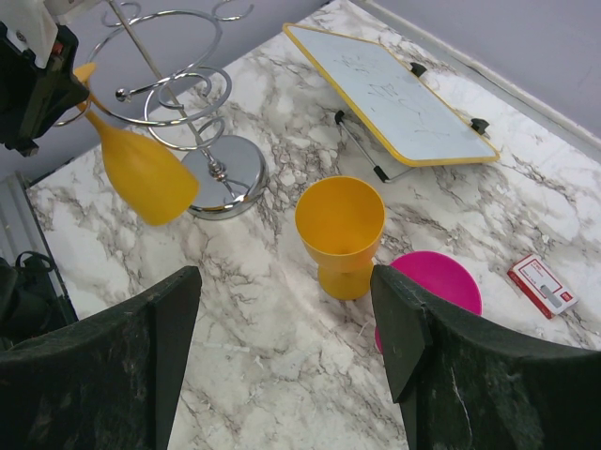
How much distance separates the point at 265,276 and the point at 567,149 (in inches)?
18.28

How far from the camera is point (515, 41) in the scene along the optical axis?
0.545m

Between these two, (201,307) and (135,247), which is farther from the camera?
(135,247)

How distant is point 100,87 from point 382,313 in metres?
0.683

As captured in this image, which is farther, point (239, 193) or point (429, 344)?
point (239, 193)

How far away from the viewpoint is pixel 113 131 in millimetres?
386

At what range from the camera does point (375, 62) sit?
22.17 inches

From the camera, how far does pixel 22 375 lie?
52 millimetres

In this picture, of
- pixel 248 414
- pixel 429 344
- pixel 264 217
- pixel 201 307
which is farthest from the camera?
pixel 264 217

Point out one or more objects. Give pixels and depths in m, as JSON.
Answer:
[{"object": "small red-and-white card", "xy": [543, 284], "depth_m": 0.430}]

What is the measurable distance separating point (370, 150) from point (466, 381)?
1.721ft

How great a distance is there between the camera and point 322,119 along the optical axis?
0.608 metres

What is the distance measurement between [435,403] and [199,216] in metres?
0.505

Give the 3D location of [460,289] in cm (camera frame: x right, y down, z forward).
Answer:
(13.2, 5.2, 30.7)

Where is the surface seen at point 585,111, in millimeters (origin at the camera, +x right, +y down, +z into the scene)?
(403, -165, 520)

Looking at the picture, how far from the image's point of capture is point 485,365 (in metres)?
0.061

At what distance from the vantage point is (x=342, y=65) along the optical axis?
495mm

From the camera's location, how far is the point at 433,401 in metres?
0.084
